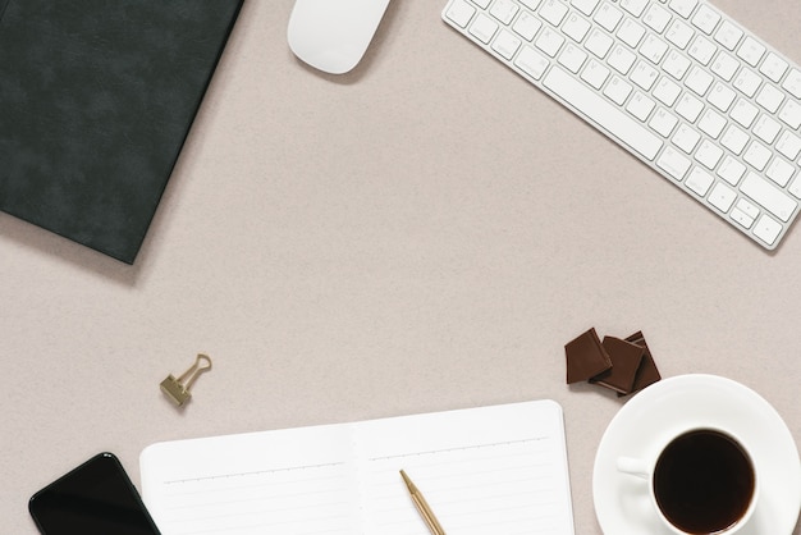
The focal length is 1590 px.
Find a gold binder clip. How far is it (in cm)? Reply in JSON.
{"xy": [184, 380], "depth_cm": 108.4}
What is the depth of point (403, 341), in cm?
108.6
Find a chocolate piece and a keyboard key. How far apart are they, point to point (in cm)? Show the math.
Chocolate piece: pixel (646, 364), depth ~ 107.5 cm
Keyboard key: pixel (603, 113), depth ~ 107.4 cm
Difference across the image ~ 17.2 cm
Depth difference = 107.5 - 107.4 = 0.1 cm
Straight-line distance = sqrt(difference across the image**2 + depth difference**2) = sqrt(17.2**2 + 0.1**2) = 17.2 cm
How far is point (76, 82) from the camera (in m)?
1.071
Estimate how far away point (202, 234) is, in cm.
108.6
